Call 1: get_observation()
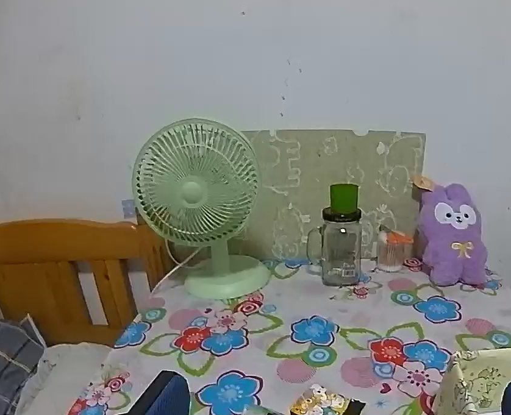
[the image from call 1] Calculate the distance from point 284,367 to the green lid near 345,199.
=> Approximately 323 mm.
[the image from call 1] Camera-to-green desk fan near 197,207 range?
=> Approximately 596 mm.
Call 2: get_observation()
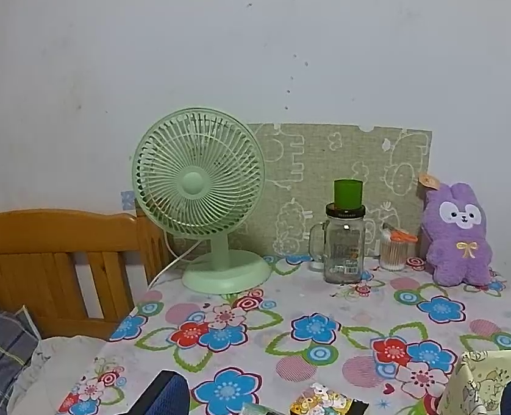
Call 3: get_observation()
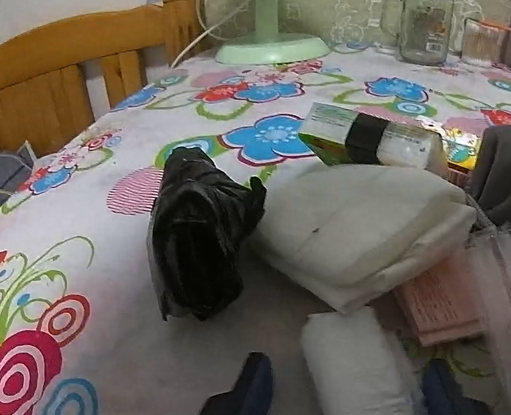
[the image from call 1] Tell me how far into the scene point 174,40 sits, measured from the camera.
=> Approximately 762 mm.
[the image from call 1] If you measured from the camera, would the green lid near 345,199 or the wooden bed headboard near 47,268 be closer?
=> The green lid.
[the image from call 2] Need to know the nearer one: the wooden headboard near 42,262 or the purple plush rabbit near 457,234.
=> The purple plush rabbit.
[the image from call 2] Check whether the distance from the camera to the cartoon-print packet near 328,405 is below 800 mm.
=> Yes.
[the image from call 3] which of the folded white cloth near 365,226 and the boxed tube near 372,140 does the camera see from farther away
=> The boxed tube.
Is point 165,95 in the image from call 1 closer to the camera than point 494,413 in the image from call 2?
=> No.
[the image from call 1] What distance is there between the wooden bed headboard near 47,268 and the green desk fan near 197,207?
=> Approximately 596 mm.
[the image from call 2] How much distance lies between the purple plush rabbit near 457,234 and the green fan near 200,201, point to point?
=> Approximately 470 mm.
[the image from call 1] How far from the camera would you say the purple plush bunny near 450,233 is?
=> Approximately 654 mm.
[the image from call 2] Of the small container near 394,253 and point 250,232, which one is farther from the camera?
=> Point 250,232.
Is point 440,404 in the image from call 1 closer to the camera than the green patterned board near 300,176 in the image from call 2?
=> Yes.
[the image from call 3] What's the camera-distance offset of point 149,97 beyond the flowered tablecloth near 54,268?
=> Approximately 240 mm.
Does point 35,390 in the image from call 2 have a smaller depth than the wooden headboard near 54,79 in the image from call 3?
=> Yes.
